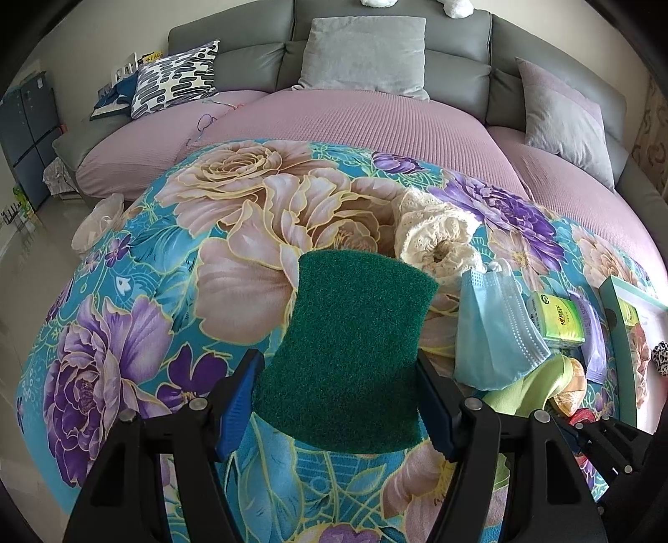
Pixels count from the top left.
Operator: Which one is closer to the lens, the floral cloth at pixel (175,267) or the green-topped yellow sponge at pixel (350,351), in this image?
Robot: the green-topped yellow sponge
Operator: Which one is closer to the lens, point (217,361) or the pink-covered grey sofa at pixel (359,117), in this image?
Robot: point (217,361)
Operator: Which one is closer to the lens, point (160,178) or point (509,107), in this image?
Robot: point (160,178)
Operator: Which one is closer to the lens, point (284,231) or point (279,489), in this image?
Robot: point (279,489)
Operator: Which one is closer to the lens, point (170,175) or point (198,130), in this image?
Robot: point (170,175)
